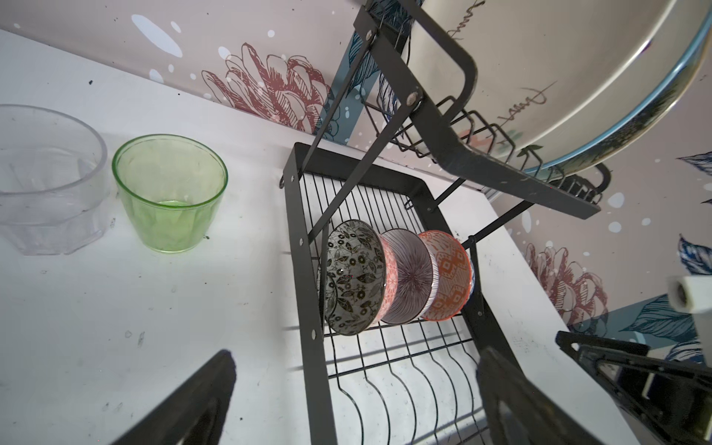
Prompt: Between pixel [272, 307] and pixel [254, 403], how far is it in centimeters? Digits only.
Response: 8.5

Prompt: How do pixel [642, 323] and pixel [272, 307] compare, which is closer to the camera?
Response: pixel [272, 307]

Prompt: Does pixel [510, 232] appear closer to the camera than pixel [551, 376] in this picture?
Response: no

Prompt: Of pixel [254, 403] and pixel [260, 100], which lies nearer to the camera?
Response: pixel [254, 403]

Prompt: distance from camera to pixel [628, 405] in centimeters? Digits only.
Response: 19.5

